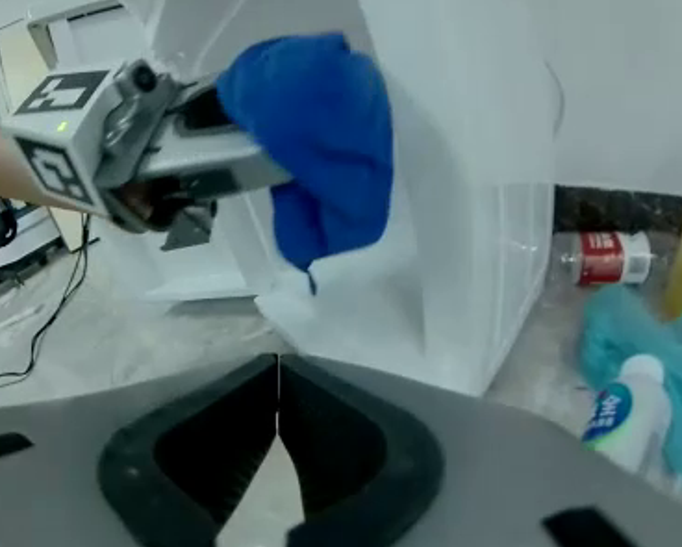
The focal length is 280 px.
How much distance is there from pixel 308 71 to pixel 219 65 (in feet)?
0.773

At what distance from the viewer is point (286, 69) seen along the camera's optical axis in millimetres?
90

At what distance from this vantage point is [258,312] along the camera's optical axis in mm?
447

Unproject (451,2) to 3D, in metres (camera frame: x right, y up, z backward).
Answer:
(0.054, 0.108, -0.085)

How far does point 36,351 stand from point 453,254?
35.90 inches

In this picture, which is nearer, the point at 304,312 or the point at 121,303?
the point at 304,312

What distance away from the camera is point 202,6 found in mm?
142

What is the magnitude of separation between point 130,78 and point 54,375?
0.630 metres

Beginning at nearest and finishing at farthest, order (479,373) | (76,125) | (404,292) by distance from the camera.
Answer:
(76,125), (479,373), (404,292)

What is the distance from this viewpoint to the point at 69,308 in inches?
24.37

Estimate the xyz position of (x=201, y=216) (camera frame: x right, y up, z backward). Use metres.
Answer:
(-0.102, 0.041, -0.185)

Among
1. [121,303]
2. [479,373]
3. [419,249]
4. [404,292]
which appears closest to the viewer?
[419,249]

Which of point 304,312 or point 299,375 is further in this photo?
point 304,312

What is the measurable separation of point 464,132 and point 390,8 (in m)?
0.063

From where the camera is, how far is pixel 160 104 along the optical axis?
0.432 feet

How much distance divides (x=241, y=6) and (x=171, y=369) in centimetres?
46.8

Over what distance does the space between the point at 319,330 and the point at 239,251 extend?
6.07 inches

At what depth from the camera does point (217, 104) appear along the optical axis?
5.81 inches

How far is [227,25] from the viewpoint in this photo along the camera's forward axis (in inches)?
6.43

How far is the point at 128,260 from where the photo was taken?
428mm

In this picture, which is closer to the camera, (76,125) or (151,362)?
(76,125)

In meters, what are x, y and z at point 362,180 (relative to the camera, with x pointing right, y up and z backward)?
(0.010, 0.040, -0.119)

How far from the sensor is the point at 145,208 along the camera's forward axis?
132 millimetres
